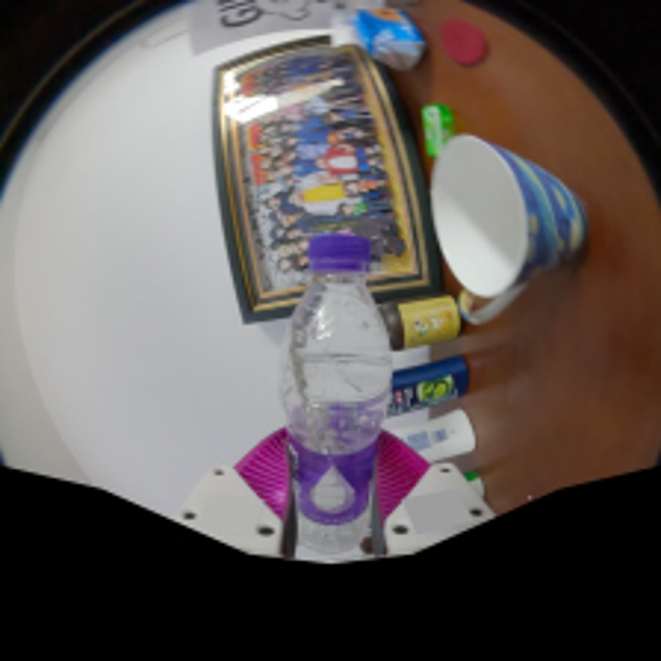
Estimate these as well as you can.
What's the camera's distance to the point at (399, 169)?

About 34.3 centimeters from the camera.

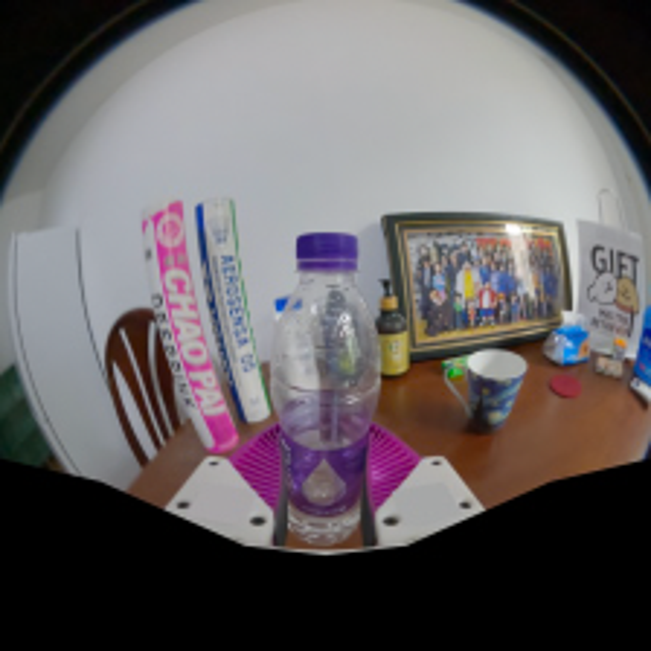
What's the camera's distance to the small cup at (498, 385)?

About 25.7 centimeters from the camera.

